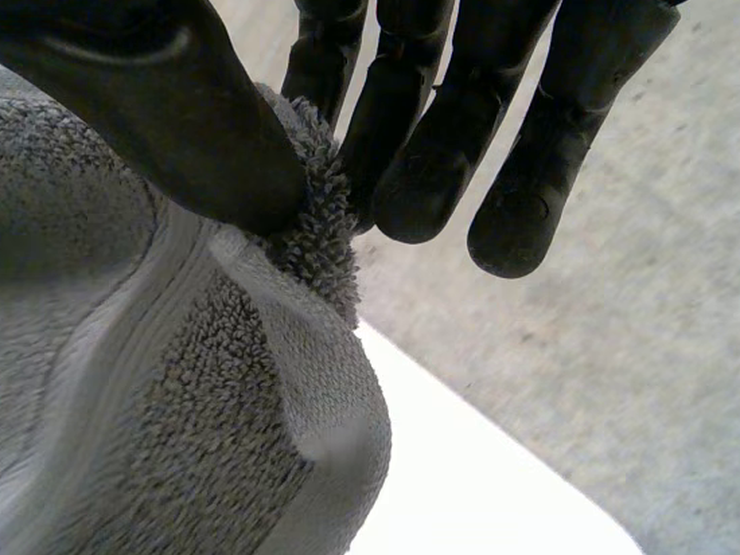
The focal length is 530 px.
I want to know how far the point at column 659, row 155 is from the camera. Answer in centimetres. Looks like 54.0 centimetres.
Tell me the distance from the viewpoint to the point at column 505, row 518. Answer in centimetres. Roughly 47.6 centimetres from the viewpoint.
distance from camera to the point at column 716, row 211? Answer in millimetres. 536 millimetres, roughly.
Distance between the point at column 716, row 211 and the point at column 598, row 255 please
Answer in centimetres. Somewhere around 11.4 centimetres.
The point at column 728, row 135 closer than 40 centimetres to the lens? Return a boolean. False
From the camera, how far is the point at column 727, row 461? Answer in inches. Around 22.6 inches.
